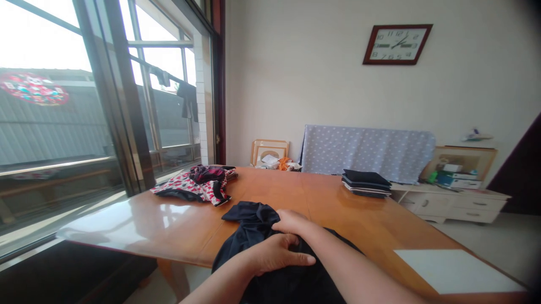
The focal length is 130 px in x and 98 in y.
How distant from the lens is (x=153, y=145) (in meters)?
2.486

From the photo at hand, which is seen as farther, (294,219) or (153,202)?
(153,202)

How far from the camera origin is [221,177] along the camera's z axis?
717 mm

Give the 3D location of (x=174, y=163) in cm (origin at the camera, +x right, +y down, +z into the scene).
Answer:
(-129.6, 14.2, 178.7)

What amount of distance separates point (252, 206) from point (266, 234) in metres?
0.146

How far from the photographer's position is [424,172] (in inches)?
66.11

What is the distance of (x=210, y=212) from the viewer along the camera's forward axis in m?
0.520

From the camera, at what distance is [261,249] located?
0.277m

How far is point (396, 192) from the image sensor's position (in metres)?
1.843

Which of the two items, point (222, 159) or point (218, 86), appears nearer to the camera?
point (218, 86)

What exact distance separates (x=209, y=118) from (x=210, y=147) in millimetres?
459

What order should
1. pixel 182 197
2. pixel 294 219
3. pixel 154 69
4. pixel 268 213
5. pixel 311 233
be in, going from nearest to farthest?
pixel 311 233 < pixel 294 219 < pixel 268 213 < pixel 182 197 < pixel 154 69

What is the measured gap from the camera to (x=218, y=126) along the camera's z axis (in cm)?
152.3

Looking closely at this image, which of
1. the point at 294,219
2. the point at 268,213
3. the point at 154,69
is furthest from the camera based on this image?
the point at 154,69

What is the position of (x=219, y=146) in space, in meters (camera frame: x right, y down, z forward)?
(-0.640, -0.146, 1.639)

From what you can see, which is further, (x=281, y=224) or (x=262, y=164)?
(x=262, y=164)

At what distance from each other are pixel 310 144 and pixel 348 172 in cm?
76.6

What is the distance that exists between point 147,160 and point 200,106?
1.009 metres

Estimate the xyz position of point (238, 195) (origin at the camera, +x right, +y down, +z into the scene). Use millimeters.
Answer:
(-159, 250, 647)

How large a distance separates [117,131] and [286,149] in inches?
57.10

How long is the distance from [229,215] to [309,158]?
125.7 centimetres

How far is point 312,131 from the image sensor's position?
4.732 feet

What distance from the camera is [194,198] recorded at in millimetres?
573
